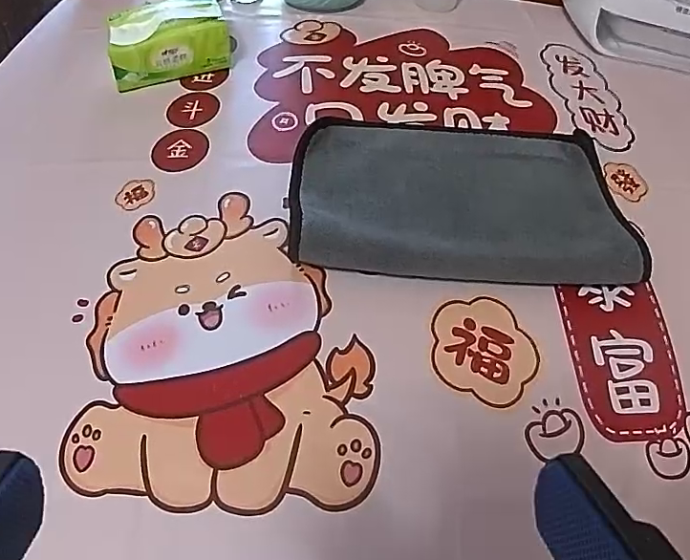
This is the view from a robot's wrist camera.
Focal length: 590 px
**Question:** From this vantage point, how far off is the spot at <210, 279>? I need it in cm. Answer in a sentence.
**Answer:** Relative to the camera, the spot at <210, 279> sits at a depth of 44.5 cm.

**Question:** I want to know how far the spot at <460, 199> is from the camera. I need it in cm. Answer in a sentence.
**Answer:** In camera coordinates, the spot at <460, 199> has a depth of 50.1 cm.

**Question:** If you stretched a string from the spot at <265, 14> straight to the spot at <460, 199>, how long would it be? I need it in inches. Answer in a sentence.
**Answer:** The estimated distance from the spot at <460, 199> to the spot at <265, 14> is 16.5 in.

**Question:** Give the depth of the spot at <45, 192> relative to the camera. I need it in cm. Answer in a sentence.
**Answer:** From where the picture was taken, the spot at <45, 192> is about 50.3 cm away.

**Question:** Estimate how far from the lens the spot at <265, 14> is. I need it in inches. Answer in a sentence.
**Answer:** The z-distance from the camera to the spot at <265, 14> is 28.7 in.

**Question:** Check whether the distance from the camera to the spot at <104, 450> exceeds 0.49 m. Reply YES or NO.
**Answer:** NO

